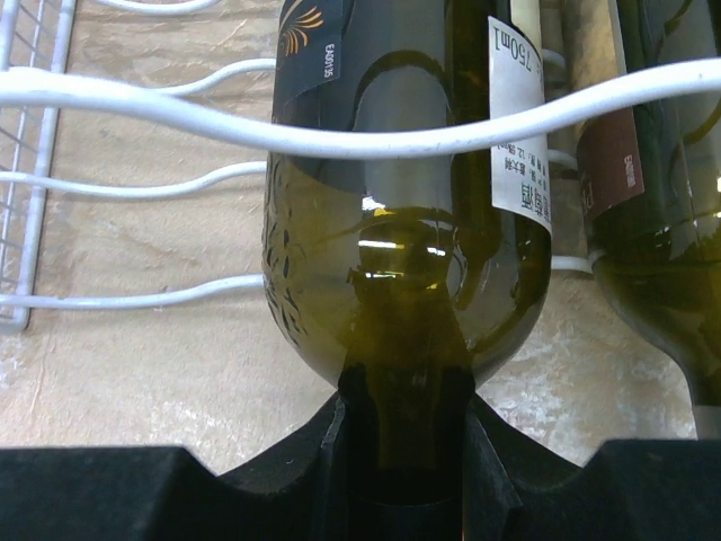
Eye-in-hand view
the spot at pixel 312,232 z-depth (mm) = 106
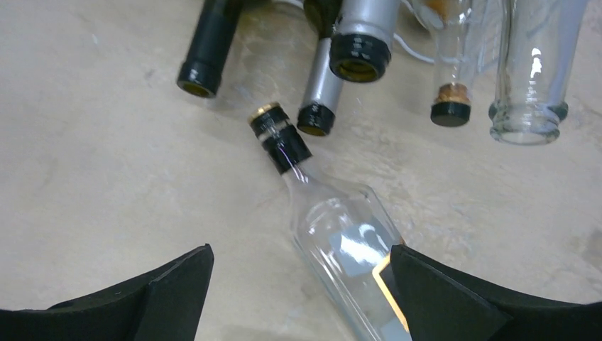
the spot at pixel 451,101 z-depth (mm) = 231
